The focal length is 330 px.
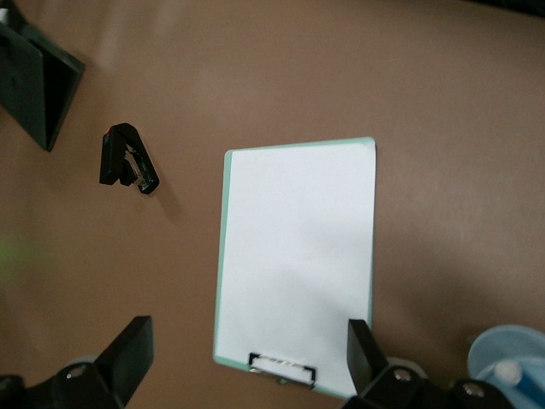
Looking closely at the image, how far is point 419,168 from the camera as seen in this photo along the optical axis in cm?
36.7

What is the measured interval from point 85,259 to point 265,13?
553mm

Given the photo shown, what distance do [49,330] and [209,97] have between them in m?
0.585

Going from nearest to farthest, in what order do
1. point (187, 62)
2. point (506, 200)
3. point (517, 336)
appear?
point (517, 336)
point (506, 200)
point (187, 62)

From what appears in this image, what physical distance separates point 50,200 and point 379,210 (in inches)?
27.61

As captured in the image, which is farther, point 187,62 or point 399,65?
point 187,62

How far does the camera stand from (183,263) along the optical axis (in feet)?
1.713

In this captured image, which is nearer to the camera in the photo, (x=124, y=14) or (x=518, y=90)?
(x=518, y=90)

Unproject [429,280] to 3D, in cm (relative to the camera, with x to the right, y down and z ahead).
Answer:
(16.9, 8.1, 35.1)

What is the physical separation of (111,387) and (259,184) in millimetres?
365

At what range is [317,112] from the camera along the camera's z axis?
0.433 m

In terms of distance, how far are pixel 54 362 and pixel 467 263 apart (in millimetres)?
765

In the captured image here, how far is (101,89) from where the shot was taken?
67.2cm

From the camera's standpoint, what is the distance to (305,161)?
0.434m

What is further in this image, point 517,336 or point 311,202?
point 311,202

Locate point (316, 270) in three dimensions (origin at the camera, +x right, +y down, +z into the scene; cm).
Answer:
(5.4, 8.3, 41.2)

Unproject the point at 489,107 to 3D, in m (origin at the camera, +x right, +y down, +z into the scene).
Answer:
(0.226, -0.101, 0.339)

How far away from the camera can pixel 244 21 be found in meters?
0.508

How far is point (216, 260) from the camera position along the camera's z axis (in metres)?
0.491

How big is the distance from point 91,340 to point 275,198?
0.459 m

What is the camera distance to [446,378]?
334 millimetres

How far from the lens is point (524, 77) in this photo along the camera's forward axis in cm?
32.7

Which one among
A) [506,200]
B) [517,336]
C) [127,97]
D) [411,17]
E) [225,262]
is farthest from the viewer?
[127,97]
